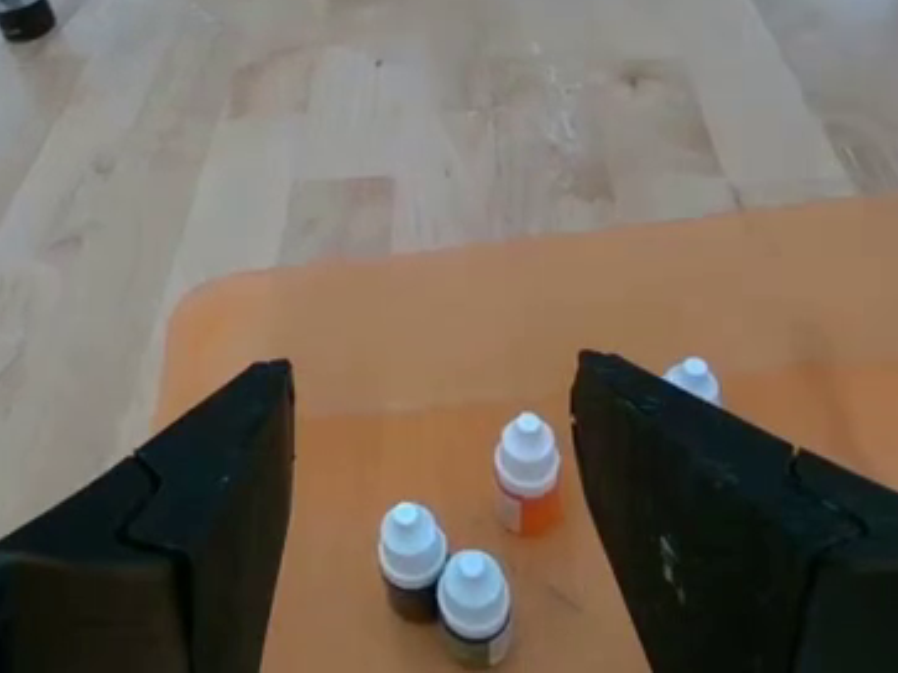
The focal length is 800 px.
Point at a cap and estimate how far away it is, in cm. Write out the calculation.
Location: (476, 595)
Edge pixels: (439, 595), (508, 595)
Size in pixels = 508 - 439 = 69 px
Physical size ≈ 1.7 cm
Distance from the camera = focal length * physical size / size in pixels = 800 * 1.7 / 69 = 19.7 cm
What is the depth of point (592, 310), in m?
0.242
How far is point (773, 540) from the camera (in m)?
0.063
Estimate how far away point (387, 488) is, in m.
0.258
